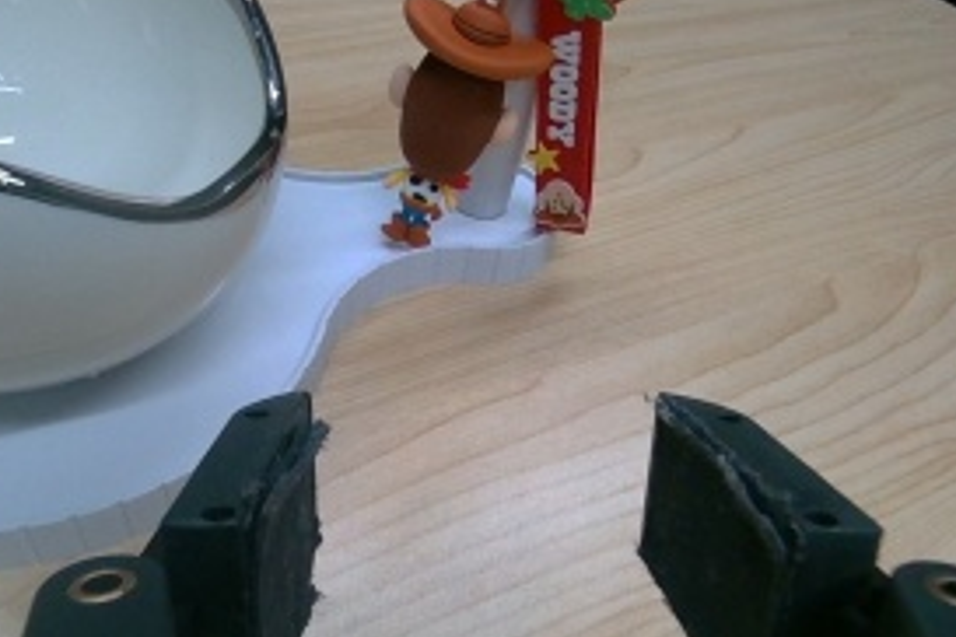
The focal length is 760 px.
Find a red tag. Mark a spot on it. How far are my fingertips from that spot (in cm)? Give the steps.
Where the fingertips would meet: at (475, 460), depth ≈ 11.4 cm
Red tag: at (562, 155), depth ≈ 23.1 cm
Ahead = object depth - fingertip depth = 23.1 - 11.4 = 11.7 cm
Right of the fingertips ≈ 3.7 cm
Down from the fingertips ≈ -8.5 cm
Total distance = √(ahead² + right² + down²) = √(11.7² + 3.7² + (-8.5)²) = 14.9 cm
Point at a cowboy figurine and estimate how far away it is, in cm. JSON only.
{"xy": [449, 92], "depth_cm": 20.0}
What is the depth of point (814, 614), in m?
0.071
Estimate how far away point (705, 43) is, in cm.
40.8
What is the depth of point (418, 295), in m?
0.249
